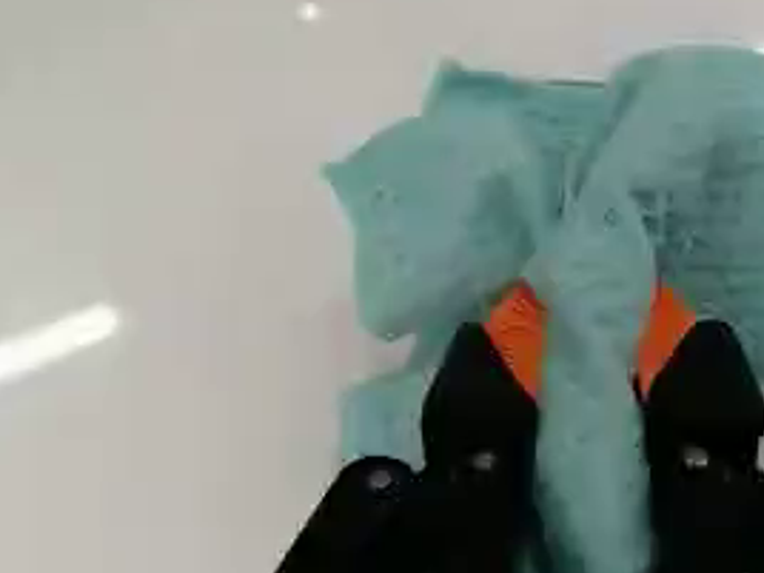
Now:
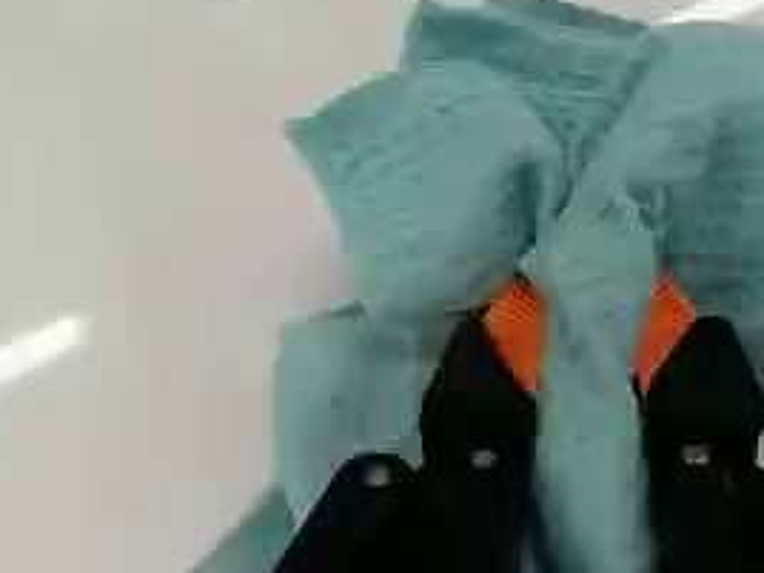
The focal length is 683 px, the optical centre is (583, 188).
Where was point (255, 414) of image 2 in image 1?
hidden
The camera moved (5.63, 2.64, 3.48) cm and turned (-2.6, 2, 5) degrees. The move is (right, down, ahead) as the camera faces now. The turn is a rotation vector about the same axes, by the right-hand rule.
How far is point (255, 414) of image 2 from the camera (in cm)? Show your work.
Same point in image 1: hidden, so can't triangulate
Depth by eye ≈ 19.9 cm
